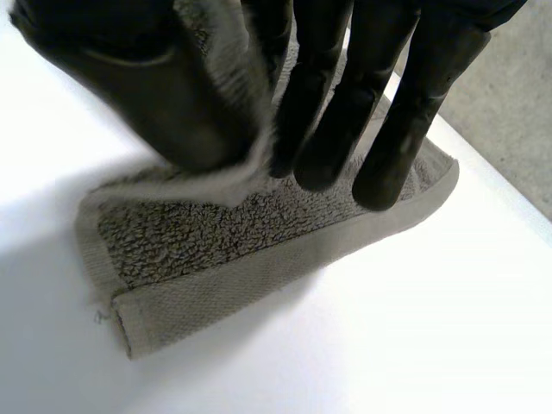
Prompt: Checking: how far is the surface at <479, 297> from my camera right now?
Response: 11.0 in.

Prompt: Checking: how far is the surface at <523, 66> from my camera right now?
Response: 20.8 in.

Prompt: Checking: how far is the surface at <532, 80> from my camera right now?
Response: 20.8 in.

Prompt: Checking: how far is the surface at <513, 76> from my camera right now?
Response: 21.2 in.

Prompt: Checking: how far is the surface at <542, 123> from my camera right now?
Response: 21.1 in.

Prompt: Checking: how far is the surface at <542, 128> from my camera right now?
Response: 21.2 in.

